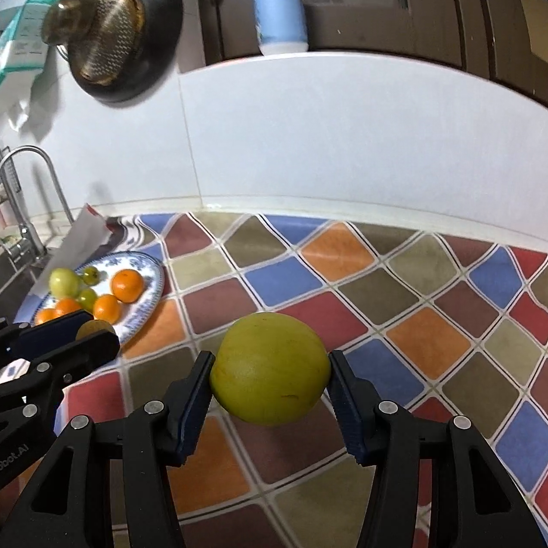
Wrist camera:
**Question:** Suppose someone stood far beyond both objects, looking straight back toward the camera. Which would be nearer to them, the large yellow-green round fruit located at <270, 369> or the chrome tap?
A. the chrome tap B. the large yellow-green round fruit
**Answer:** A

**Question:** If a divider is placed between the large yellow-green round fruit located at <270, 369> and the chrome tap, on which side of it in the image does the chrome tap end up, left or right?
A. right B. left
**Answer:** B

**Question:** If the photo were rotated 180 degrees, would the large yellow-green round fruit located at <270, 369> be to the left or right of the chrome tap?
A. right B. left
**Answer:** B

